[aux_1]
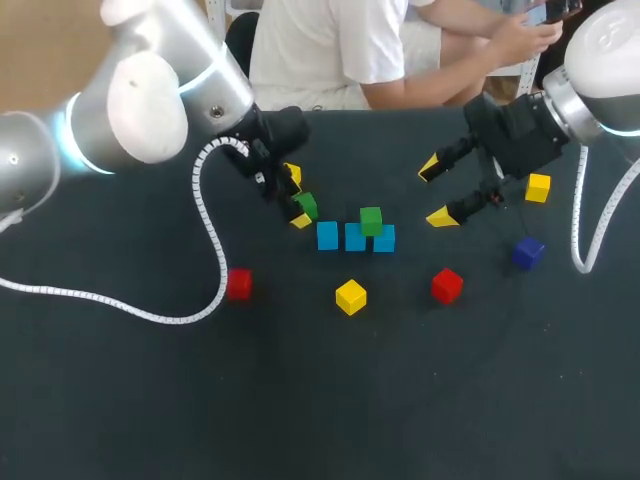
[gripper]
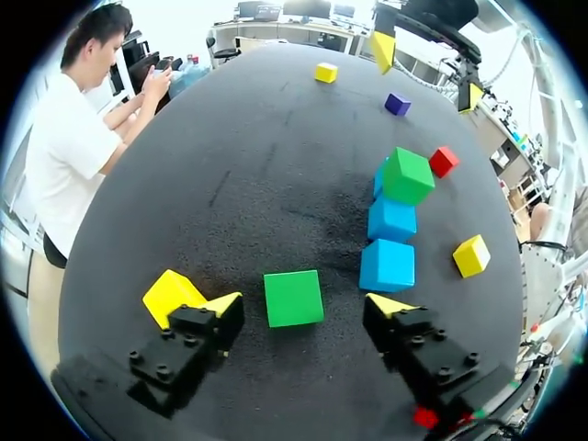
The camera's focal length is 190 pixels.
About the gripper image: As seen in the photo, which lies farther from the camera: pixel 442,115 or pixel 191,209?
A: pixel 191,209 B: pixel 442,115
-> B
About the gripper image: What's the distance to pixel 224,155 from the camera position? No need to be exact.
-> 7 inches
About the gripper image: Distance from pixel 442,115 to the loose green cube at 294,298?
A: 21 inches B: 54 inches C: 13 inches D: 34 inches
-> A
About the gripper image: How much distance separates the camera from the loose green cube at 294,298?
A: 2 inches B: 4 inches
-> B
